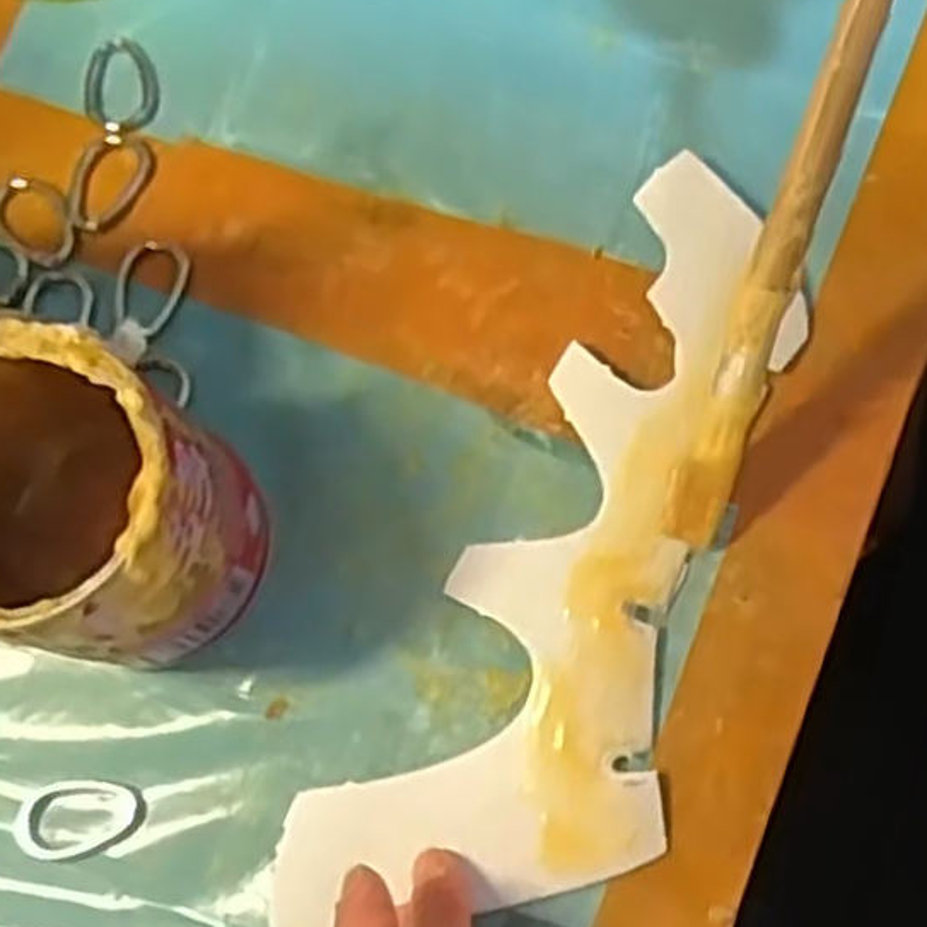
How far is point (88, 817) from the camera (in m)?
0.293
